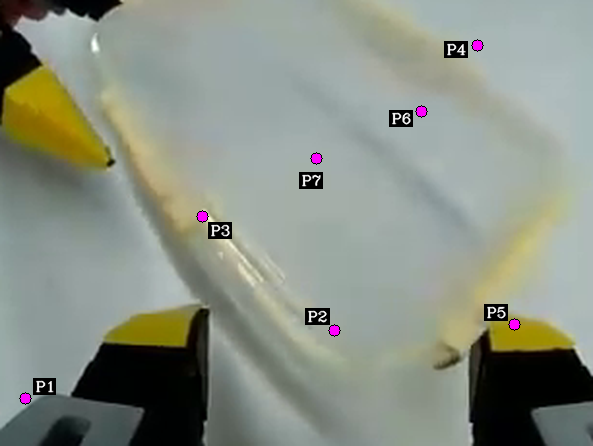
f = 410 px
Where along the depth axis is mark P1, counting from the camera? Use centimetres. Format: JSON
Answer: {"result_cm": 13.2}
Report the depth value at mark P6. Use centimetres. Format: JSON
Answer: {"result_cm": 21.6}
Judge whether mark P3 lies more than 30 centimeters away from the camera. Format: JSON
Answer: {"result": false}
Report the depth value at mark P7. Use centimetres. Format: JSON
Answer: {"result_cm": 19.7}
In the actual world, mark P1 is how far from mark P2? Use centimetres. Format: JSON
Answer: {"result_cm": 13.2}
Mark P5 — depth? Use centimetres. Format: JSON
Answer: {"result_cm": 9.4}
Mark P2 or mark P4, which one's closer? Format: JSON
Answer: {"result": "mark P2"}
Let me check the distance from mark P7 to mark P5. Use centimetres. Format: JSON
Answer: {"result_cm": 12.8}
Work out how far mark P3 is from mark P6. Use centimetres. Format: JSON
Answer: {"result_cm": 13.1}
